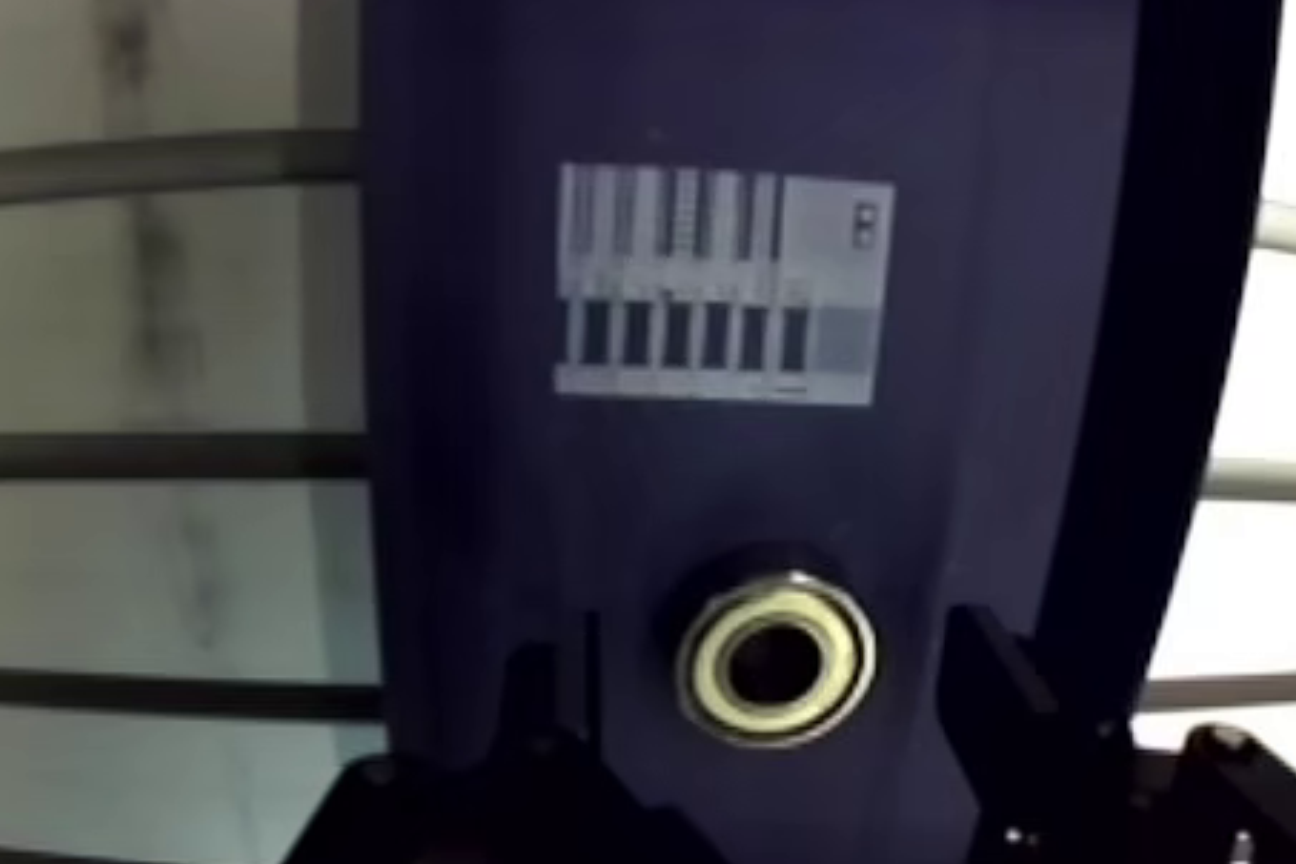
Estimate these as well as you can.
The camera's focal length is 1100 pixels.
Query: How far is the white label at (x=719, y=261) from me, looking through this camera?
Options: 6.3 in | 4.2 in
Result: 6.3 in
